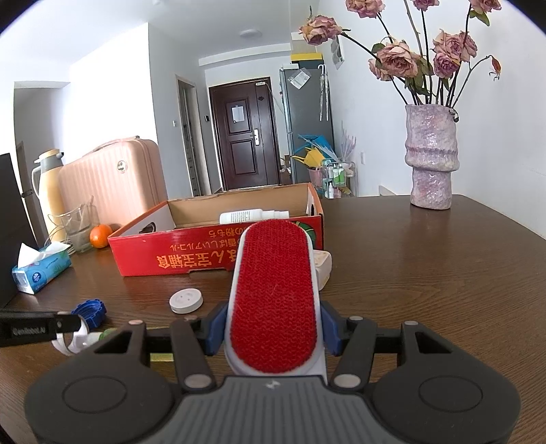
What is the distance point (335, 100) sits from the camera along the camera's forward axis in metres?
2.374

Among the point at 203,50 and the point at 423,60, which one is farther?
the point at 203,50

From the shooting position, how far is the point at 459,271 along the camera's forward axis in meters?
0.273

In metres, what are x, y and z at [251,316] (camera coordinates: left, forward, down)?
(0.011, 0.124, 0.035)

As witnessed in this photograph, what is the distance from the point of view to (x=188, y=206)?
547 mm

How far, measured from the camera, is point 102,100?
2220 millimetres

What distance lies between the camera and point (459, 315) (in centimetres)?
20.5

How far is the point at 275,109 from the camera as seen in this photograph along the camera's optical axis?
425.1 centimetres

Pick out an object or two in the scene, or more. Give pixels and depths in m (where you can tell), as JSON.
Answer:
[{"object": "lint brush", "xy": [275, 294], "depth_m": 0.135}, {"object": "red cardboard box", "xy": [218, 253], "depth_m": 0.337}, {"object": "white bottle", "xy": [253, 216]}, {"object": "purple vase", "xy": [432, 161], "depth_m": 0.452}]

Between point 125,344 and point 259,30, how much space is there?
4235 millimetres

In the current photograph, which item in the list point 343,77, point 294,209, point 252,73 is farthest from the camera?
point 252,73

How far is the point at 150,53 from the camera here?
204.7 centimetres

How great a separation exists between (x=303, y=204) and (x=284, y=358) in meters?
0.449

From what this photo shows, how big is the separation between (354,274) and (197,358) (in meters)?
0.273

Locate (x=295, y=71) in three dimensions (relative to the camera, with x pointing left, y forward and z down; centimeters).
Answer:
(-25.7, 249.4, -208.9)

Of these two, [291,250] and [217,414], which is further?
[291,250]

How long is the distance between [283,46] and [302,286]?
15.964ft

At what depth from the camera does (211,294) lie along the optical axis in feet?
0.998
